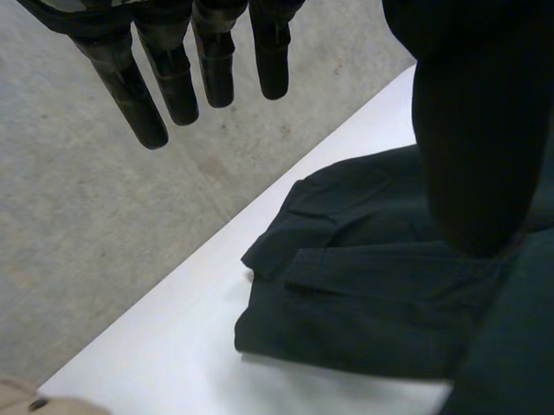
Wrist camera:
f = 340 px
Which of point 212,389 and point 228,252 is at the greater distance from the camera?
point 228,252
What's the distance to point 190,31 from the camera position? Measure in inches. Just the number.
23.9
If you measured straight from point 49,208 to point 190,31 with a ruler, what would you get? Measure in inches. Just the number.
15.1
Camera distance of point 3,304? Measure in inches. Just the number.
19.5
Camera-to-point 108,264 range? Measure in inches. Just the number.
22.2
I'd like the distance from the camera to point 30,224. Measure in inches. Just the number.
19.9
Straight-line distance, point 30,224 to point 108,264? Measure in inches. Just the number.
5.0
